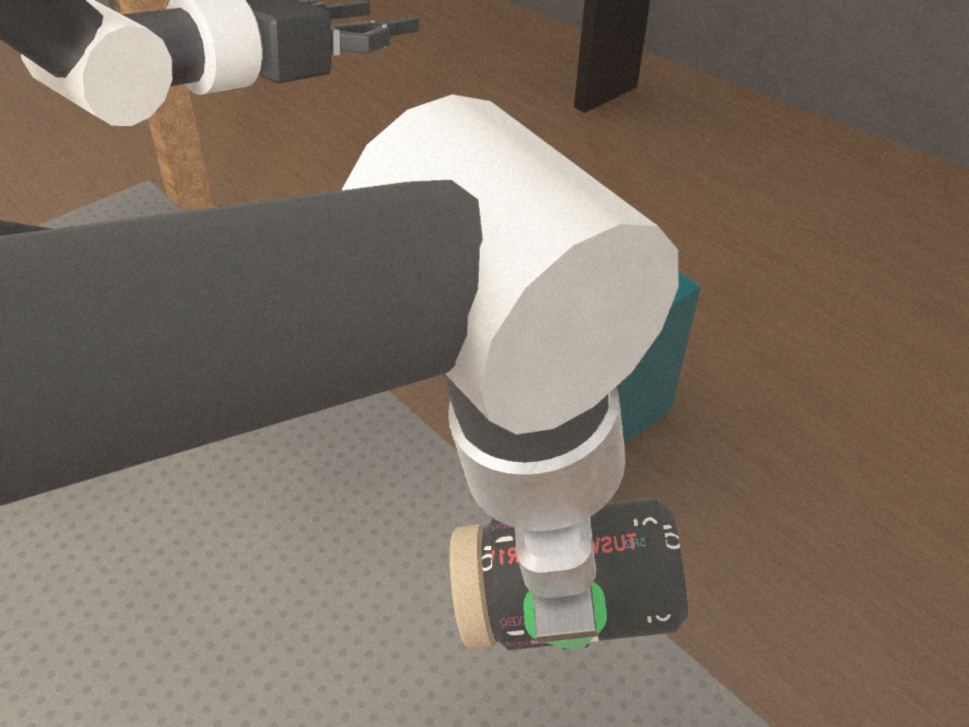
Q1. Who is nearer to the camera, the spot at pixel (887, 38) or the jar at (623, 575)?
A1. Closer: the jar at (623, 575)

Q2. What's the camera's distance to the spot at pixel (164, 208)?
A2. The spot at pixel (164, 208) sits about 0.93 m away.

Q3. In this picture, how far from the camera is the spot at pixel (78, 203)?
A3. Around 2.09 m.

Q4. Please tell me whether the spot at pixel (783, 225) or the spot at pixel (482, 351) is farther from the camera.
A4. The spot at pixel (783, 225).

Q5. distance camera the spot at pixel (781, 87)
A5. Approximately 2.45 m.

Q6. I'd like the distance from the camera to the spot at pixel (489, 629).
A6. It's about 0.44 m away.

